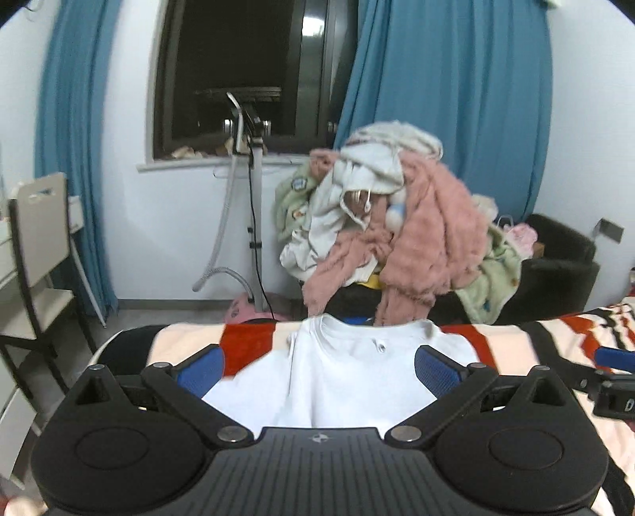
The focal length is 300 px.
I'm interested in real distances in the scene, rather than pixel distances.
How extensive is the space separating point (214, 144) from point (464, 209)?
1192 mm

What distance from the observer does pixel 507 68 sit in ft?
3.805

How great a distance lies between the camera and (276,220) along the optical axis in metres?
1.248

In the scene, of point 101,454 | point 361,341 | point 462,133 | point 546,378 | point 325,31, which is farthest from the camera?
point 462,133

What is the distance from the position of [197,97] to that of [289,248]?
0.965 m

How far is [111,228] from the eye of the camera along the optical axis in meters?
1.279

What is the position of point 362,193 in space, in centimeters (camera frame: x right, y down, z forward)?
(13.4, -28.0, 94.9)

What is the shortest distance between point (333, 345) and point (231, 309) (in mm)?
1022

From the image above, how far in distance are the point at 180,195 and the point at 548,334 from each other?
5.029 ft

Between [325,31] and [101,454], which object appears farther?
[325,31]

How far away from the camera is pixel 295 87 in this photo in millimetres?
1292

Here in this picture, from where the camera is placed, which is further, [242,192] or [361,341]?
[242,192]

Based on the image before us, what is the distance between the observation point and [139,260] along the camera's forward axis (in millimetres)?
1381

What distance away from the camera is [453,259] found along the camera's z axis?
1000 millimetres

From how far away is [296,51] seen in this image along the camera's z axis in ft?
3.918

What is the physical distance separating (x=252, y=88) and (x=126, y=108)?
664 mm

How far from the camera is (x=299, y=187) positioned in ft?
3.691

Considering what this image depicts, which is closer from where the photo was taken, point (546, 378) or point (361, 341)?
point (546, 378)

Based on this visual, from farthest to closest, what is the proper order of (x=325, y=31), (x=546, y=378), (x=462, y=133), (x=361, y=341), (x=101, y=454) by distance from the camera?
(x=462, y=133) → (x=325, y=31) → (x=361, y=341) → (x=546, y=378) → (x=101, y=454)

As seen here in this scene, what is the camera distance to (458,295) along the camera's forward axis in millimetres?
1074

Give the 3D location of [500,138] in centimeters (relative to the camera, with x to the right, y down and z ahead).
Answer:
(105.6, -82.5, 136.9)

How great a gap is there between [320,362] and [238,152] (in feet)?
3.050

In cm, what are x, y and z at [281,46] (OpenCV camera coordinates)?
(-20.6, -119.2, 116.5)
